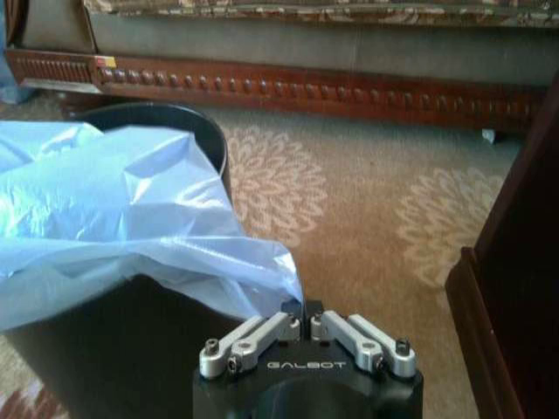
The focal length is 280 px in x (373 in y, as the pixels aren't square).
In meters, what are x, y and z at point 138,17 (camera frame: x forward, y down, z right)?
(0.690, -0.360, -0.350)

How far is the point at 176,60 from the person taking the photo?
2.388ft

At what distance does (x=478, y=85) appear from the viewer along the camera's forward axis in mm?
659

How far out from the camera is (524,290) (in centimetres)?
34.6

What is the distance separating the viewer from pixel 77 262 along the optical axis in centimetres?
17.9

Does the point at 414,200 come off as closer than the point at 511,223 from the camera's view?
No

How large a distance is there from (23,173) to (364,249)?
50.2cm

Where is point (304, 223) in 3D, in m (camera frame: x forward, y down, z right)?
(0.606, 0.013, 0.047)

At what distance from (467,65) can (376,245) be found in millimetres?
392

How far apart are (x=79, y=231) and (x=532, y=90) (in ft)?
2.860

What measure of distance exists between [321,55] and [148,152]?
554 mm

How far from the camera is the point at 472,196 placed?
25.87 inches

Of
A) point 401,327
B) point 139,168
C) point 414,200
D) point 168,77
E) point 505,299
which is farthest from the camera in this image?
point 168,77

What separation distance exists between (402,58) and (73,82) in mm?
863

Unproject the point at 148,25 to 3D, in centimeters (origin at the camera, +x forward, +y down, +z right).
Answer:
(69.8, -35.0, -32.8)

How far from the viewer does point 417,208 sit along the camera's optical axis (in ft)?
2.080

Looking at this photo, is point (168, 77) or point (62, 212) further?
point (168, 77)

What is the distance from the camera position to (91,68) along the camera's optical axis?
763 mm

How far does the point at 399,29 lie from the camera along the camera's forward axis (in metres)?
0.626

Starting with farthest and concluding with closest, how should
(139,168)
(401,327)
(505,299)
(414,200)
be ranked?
(414,200), (401,327), (505,299), (139,168)

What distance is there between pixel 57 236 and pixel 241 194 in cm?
48.2

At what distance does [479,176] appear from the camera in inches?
27.78

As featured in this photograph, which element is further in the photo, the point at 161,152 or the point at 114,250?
the point at 161,152
